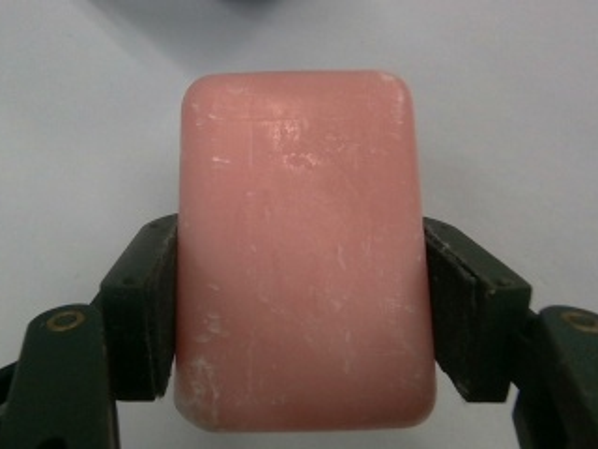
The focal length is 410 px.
Checking: how far is pixel (585,100) from my camera right now? Answer in a sentence.
=> Pixel (585,100) appears at a camera distance of 16.8cm.
Nearer to camera: the pink soap at (307,249), or pixel (96,49)? Answer in a sentence.
=> From the camera's viewpoint, the closer of the pink soap at (307,249) and pixel (96,49) is the pink soap at (307,249).
How far from the camera would you say pixel (419,90) is? Answer in a sentence.
=> The distance between the lens and pixel (419,90) is 16.4cm.
Given 4.6cm, is pixel (286,247) nearer the camera than that? Return a boolean.
=> False
What's the range from the camera to pixel (81,272)? Answer in a sentence.
=> The camera is separated from pixel (81,272) by 13.7cm.
